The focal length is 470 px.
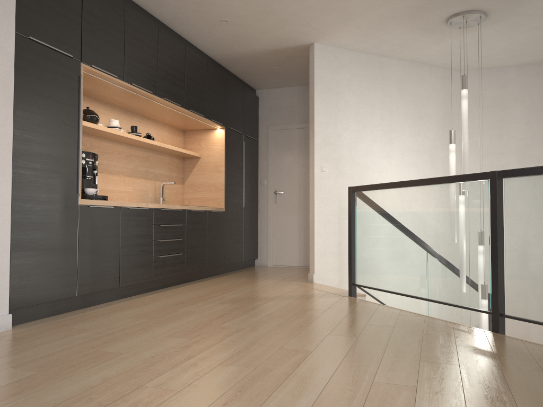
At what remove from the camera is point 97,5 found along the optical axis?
3785 millimetres

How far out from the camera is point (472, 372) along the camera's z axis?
2135 mm

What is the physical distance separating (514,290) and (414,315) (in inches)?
31.6

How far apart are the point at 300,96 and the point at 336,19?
2334mm

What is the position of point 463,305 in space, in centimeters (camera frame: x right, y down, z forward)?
(129, 68, 315)

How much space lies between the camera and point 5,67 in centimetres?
296

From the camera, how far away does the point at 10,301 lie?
2982mm

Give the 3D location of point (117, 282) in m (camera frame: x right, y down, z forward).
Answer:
(-1.30, 0.67, 3.99)

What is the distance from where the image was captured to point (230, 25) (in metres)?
4.84

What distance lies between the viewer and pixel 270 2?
433cm

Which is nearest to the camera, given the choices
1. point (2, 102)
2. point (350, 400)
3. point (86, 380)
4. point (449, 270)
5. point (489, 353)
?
point (350, 400)

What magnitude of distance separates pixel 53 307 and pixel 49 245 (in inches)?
18.5

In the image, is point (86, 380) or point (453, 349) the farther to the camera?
point (453, 349)

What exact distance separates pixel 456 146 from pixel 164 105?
3.83m

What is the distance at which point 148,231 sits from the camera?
14.5ft

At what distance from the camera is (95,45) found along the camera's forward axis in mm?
3756

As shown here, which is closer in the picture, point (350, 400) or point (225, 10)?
point (350, 400)

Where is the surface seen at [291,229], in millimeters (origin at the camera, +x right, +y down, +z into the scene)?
(296, 382, 6991)

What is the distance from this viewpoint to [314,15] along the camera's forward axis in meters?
4.61

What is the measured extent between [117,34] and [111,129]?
879 mm

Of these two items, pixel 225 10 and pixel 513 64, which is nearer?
pixel 225 10

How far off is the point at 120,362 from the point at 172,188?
3.84 metres

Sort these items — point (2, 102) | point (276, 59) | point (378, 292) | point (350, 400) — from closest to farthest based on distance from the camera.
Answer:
1. point (350, 400)
2. point (2, 102)
3. point (378, 292)
4. point (276, 59)
